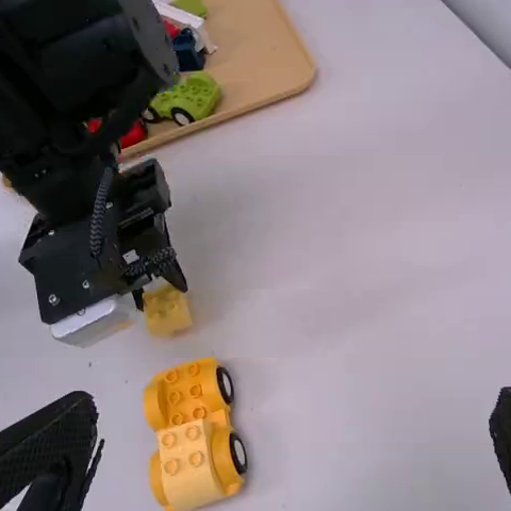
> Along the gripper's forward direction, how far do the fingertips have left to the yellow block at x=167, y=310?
roughly 21.2 cm
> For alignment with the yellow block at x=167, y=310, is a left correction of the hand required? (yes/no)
yes
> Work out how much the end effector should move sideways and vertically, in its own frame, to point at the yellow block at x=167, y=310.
10.3 cm to the left; 10.8 cm down
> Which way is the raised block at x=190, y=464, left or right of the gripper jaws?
left
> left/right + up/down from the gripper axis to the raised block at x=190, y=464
6.6 cm to the left; 15.4 cm down
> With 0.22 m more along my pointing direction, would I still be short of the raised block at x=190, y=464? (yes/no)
no
